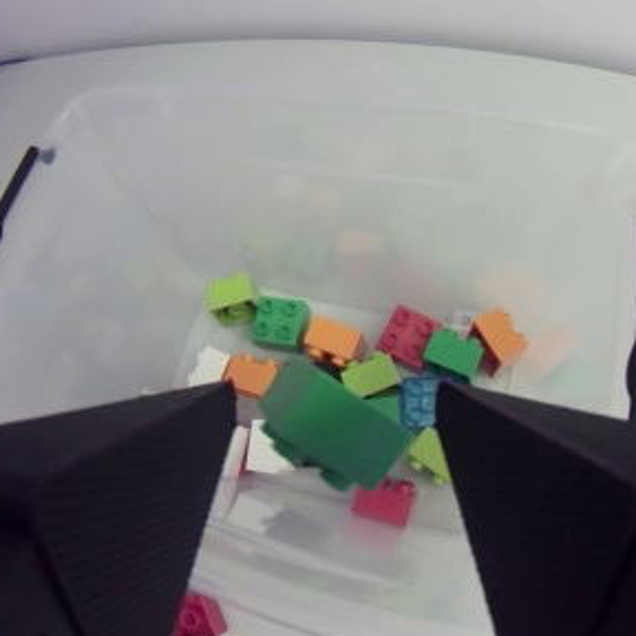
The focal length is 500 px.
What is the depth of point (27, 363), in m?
0.22
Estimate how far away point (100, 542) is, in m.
0.05
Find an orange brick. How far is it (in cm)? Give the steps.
Location: (334, 343)
Endpoints: (305, 334), (360, 352)
Size in pixels = sqrt((360 - 305)^2 + (352 - 334)^2) = 58 px
Actual size: about 3.5 cm
Depth = focal length * actual size / size in pixels = 500 * 3.5 / 58 = 30.2 cm
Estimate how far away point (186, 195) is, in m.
0.28
